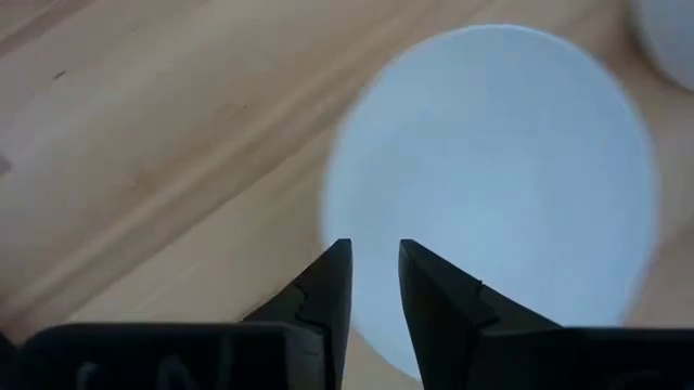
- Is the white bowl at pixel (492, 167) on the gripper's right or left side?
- right
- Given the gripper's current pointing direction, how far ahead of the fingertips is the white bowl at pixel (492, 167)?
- 10.4 centimeters
